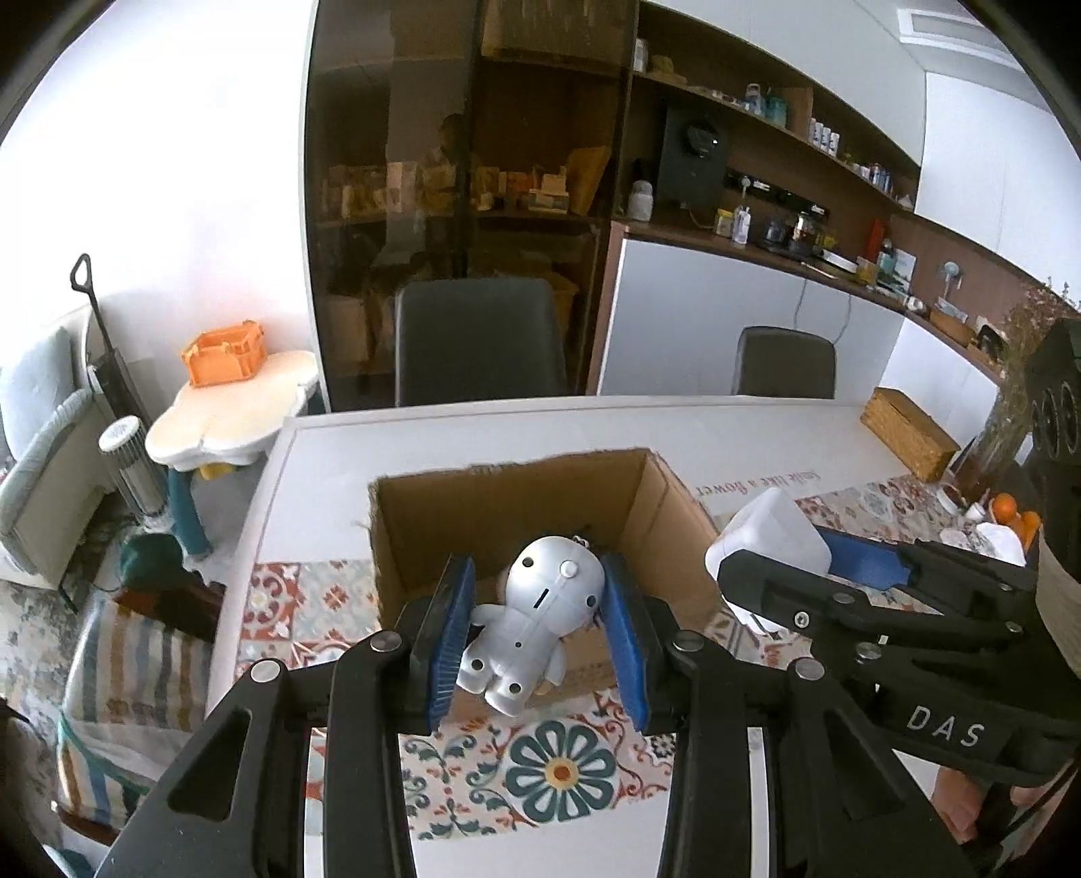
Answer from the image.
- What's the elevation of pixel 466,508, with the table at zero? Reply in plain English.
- Measured up from the table, pixel 466,508 is at 11.4 cm.
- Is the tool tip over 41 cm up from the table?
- Nope
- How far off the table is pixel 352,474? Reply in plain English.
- Pixel 352,474 is 0.0 cm above the table.
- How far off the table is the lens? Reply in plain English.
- The camera is 35.4 cm above the table.
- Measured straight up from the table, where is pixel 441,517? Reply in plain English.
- Relative to the table, the height of pixel 441,517 is 10.9 cm.
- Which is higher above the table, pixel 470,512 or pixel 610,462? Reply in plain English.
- Of pixel 470,512 and pixel 610,462, pixel 610,462 is higher.
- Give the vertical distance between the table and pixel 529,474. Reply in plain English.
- Pixel 529,474 is 14.2 cm above the table.
